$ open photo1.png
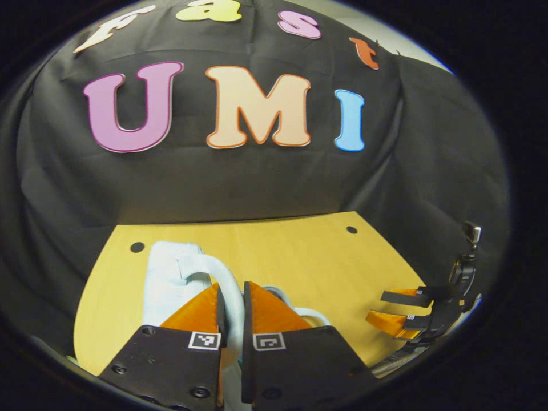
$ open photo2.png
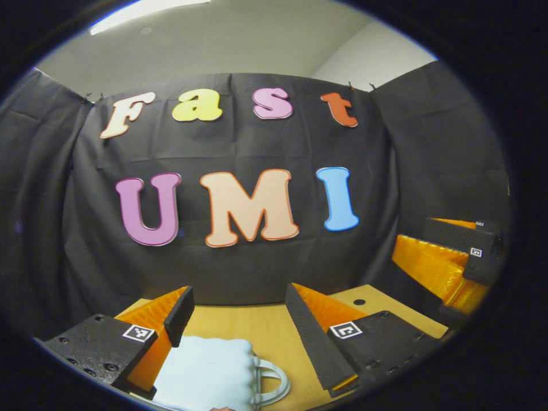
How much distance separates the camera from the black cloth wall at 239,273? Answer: approximately 0.668 m
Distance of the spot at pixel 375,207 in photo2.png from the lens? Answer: approximately 0.802 m
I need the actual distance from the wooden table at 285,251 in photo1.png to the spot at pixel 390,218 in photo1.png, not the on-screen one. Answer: approximately 0.694 m
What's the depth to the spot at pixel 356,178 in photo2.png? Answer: approximately 0.780 m
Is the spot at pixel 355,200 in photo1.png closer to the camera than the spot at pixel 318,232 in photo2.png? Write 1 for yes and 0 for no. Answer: 0
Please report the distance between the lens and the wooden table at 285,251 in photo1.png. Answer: approximately 0.596 m
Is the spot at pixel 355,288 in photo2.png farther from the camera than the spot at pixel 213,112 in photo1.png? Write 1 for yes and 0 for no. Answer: 1
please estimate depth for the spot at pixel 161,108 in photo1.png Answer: approximately 0.361 m
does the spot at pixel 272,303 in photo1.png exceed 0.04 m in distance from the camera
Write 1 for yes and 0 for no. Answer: 1
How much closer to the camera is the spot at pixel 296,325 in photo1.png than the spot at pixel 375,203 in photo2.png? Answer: 0.721 m
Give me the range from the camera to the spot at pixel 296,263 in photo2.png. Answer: approximately 0.722 m
